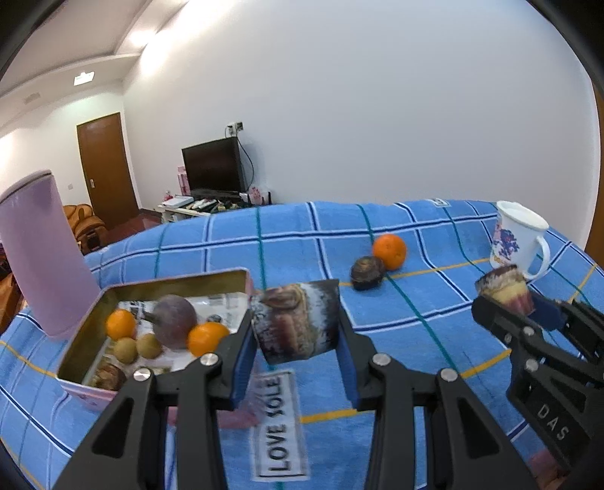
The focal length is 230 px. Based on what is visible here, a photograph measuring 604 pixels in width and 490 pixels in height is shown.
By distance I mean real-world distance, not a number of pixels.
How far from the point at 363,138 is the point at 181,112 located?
1912 mm

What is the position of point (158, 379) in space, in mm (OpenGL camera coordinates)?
(-52, -46, -67)

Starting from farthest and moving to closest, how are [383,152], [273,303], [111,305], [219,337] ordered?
1. [383,152]
2. [111,305]
3. [219,337]
4. [273,303]

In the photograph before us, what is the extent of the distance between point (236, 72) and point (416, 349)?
197.4cm

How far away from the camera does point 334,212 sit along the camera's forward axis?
1.085 feet

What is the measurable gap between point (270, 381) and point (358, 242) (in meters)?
0.218

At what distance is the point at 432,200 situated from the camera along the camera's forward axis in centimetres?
34.8

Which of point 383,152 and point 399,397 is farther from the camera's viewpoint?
point 383,152

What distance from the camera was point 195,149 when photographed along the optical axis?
5.658ft

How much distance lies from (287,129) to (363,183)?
621 mm

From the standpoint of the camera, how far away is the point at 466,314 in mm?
202

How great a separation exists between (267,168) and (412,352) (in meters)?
1.635

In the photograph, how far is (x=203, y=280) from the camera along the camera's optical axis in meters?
0.241

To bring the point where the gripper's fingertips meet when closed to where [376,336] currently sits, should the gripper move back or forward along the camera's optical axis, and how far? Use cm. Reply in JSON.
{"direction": "forward", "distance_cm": 6.8}

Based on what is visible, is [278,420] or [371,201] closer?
[278,420]

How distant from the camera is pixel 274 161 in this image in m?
1.534

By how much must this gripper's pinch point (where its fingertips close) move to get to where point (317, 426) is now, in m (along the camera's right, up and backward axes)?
(0.015, -0.084, 0.000)

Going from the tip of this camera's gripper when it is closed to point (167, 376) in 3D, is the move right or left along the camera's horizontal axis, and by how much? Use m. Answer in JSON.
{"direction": "left", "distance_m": 0.049}

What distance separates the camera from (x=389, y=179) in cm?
115.9

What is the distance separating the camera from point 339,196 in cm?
138.8

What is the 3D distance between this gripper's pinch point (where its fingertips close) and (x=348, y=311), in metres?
0.115

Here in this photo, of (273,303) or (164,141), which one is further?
(164,141)

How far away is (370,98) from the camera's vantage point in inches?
38.51

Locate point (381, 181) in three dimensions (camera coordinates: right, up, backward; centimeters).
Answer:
(48.1, 43.2, -119.1)

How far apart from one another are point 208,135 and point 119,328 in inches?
81.65

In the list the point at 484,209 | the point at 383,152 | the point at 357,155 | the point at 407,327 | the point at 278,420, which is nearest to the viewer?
the point at 278,420

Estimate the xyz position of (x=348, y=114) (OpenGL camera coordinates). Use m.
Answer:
(0.295, 0.810, -1.096)
